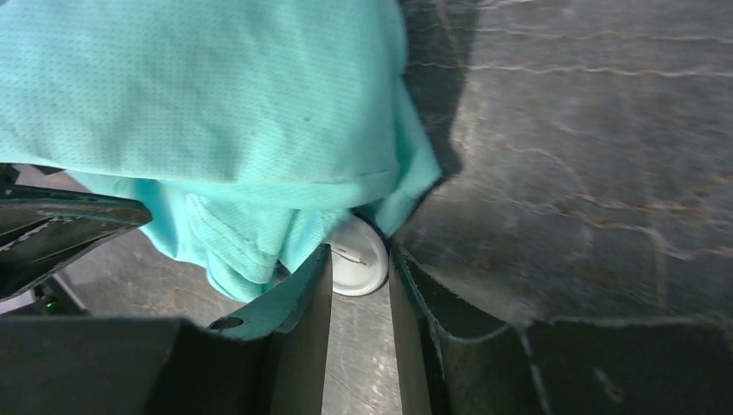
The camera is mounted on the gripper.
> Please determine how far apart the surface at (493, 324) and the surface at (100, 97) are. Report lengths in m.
0.11m
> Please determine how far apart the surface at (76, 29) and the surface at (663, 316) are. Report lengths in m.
0.18m
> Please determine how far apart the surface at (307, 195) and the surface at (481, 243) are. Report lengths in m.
0.06m
